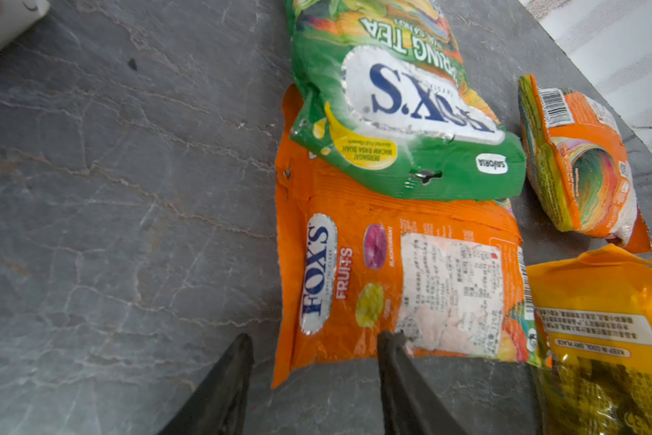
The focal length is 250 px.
**Question:** If the gripper swept sideways toward the yellow packet at (595, 294), which of its sides, right or left, would the gripper reach last, as seen from the camera?
**Answer:** right

**Question:** If an object at the centre and the yellow packet at (595, 294) were listed from right to left, would the yellow packet at (595, 294) be listed before or after the centre object?
**Answer:** before

